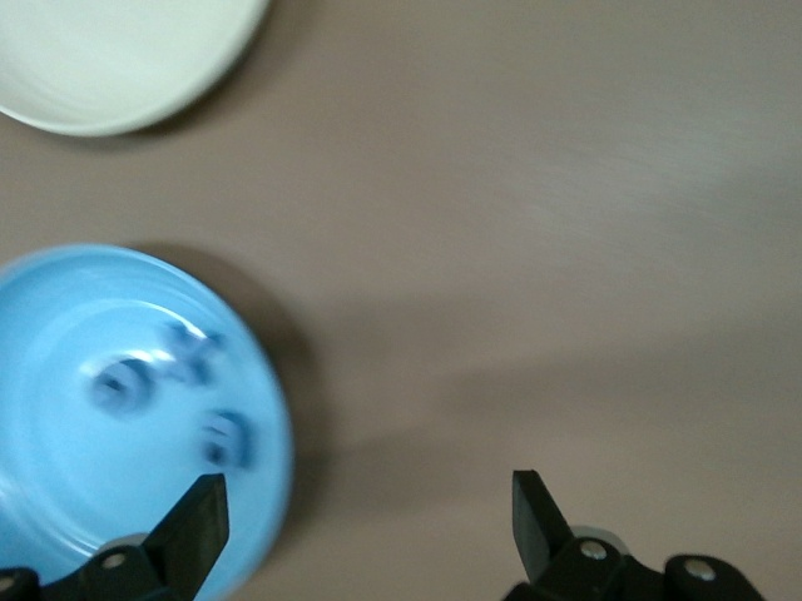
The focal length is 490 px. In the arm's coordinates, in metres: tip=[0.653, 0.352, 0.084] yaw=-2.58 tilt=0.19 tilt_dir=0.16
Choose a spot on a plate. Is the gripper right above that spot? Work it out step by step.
Plate: pixel (90, 68)
Going straight down, the gripper lands at: (408, 413)
Offset right in the picture ≈ -0.167 m
Offset up in the picture ≈ 0.182 m
Picture right, in the arm's axes = (cos(yaw), sin(yaw)) = (cos(-2.58), sin(-2.58)) = (-0.846, -0.533)
Picture up, in the arm's axes = (-sin(yaw), cos(yaw)) = (0.533, -0.846)
Move = offset right · picture right + offset up · picture up = -0.167 · (-0.846, -0.533) + 0.182 · (0.533, -0.846) = (0.238, -0.065) m
Target = tip + move = (0.653, 0.352) + (0.238, -0.065) = (0.891, 0.287) m
Distance to move = √(0.238² + (-0.065)²) = 0.247 m
Lined up (within 0.02 m)? 0.247 ≥ 0.02, so no
